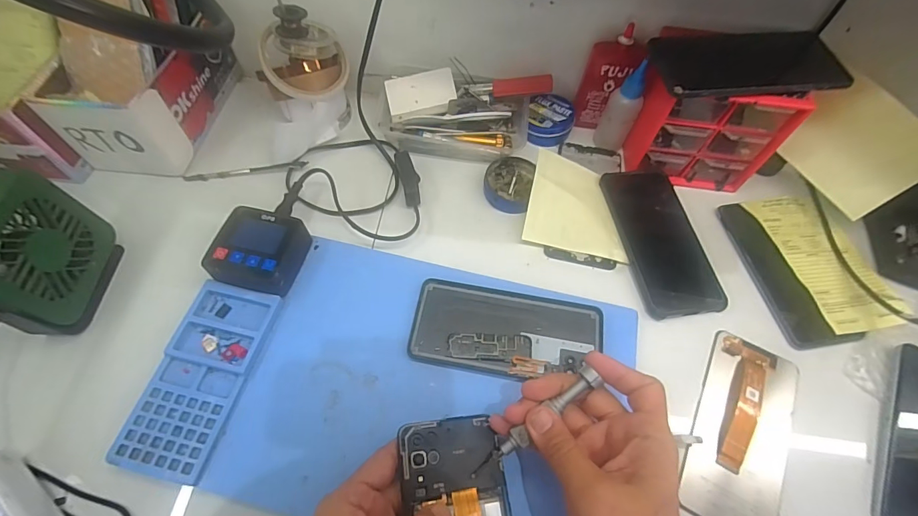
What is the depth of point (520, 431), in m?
0.287
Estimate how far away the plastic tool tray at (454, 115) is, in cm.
48.4
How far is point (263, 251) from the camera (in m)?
0.369
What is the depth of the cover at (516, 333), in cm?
37.0
